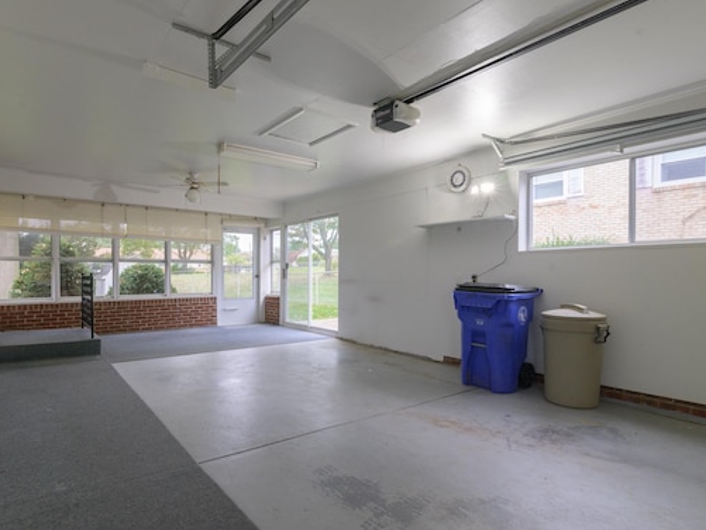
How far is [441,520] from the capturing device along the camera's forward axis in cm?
186

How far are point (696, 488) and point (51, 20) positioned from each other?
184 inches

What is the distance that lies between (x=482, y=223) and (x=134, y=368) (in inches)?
180

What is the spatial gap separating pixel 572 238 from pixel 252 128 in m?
3.58

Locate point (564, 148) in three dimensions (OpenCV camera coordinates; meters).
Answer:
(2.06, -1.14, 4.01)

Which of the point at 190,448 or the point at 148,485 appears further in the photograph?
the point at 190,448

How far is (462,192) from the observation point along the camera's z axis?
5107 mm

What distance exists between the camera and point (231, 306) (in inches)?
337

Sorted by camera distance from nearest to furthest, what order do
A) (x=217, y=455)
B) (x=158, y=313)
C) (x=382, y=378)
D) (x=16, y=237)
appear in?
(x=217, y=455) < (x=382, y=378) < (x=16, y=237) < (x=158, y=313)

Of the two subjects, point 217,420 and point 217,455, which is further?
point 217,420

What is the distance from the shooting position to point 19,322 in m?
6.07

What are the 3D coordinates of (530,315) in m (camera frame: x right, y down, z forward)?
(1.84, 0.53, 4.19)

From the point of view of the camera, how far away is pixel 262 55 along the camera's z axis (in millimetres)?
2717

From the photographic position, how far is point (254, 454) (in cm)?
249

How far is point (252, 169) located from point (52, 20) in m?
3.57

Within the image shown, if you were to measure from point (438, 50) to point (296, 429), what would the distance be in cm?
290

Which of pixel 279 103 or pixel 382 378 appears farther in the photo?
pixel 382 378

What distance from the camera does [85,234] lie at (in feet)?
22.1

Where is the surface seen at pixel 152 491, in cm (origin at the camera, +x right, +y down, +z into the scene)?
(-107, 121, 200)

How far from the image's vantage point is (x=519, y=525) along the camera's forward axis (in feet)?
6.11

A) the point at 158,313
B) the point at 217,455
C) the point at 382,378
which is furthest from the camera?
the point at 158,313

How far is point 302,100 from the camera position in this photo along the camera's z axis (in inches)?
138

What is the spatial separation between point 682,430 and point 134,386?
481cm
